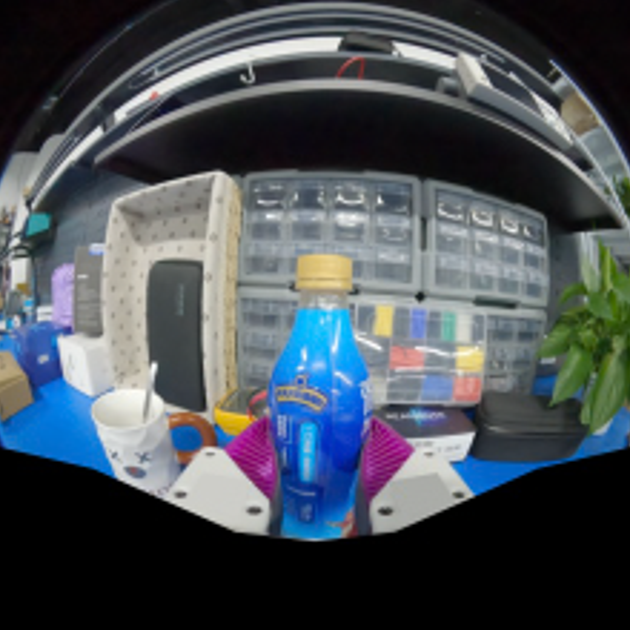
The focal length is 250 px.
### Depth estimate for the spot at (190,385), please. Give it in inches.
Depth: 12.3 inches.

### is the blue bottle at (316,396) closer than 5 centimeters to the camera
No.

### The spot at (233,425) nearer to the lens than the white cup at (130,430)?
No.

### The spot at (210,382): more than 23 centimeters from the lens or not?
Yes.

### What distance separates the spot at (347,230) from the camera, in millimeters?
Depth: 352 millimeters.

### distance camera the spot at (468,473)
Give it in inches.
Approximately 8.3 inches.

